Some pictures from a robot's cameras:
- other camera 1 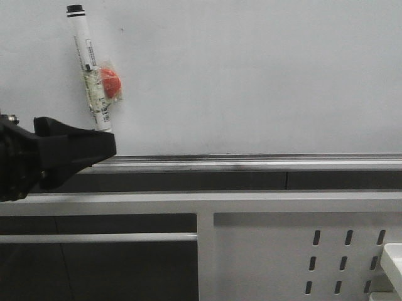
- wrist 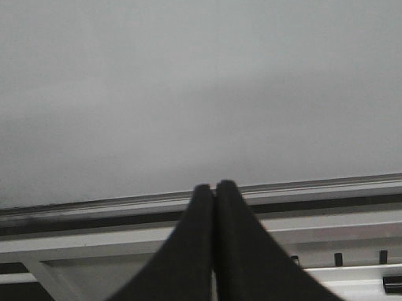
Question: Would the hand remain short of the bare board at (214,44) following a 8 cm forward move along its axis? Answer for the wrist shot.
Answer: Yes.

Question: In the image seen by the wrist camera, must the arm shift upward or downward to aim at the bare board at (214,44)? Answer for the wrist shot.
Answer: up

